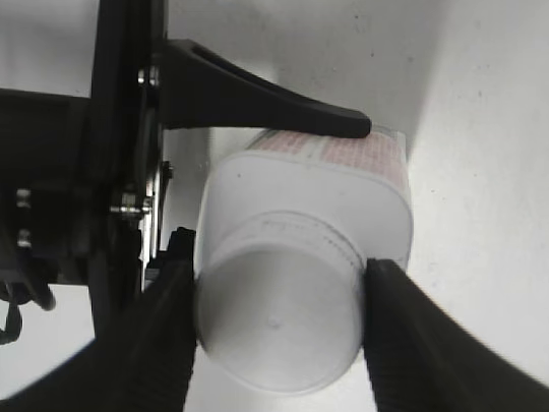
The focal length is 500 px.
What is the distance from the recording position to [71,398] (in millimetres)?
69

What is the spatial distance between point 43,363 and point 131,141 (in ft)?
0.712

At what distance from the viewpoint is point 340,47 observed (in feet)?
0.667

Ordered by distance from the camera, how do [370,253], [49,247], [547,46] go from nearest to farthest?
[370,253]
[49,247]
[547,46]

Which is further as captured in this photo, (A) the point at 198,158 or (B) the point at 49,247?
(A) the point at 198,158

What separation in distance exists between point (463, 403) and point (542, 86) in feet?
0.539

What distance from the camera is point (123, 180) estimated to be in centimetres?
15.3

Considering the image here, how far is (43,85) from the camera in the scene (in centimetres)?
24.3

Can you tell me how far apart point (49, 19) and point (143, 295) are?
0.182 metres

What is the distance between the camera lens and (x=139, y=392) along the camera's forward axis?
0.077 metres

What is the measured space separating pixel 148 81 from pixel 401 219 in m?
0.086

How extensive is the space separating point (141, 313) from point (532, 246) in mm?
182

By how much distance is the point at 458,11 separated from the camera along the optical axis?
0.617ft

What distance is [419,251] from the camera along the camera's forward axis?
0.228m

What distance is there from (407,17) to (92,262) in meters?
0.146

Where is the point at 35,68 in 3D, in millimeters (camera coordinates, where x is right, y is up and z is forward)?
(-114, 65, 241)

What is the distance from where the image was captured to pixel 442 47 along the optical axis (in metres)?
0.194

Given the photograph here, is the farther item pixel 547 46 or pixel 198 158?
pixel 198 158

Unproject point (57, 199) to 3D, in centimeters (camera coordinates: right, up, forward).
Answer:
(-5.9, 0.2, 13.9)

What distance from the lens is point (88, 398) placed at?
0.069m

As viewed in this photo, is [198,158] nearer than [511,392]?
No

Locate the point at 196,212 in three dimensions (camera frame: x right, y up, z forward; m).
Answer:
(-0.039, -0.003, 0.250)

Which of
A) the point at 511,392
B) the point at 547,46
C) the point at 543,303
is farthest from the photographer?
the point at 543,303
